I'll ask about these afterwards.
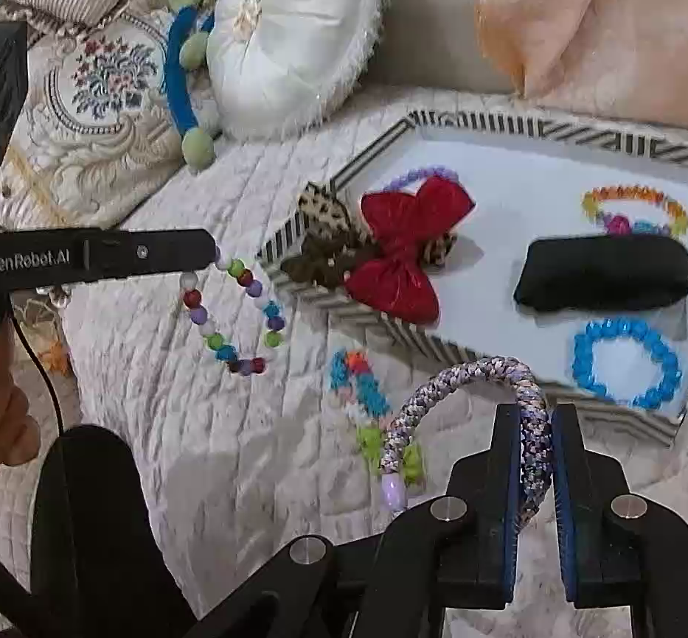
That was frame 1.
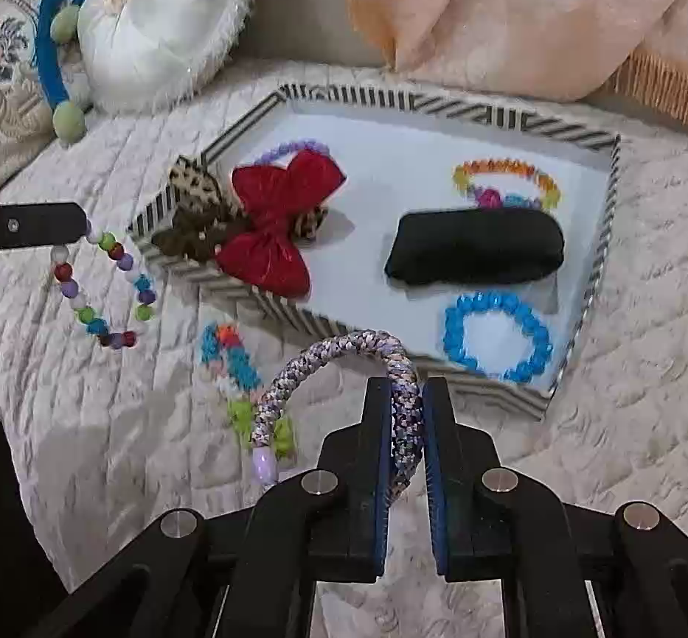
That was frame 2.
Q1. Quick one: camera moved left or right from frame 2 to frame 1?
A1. left

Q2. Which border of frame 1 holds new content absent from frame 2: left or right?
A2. left

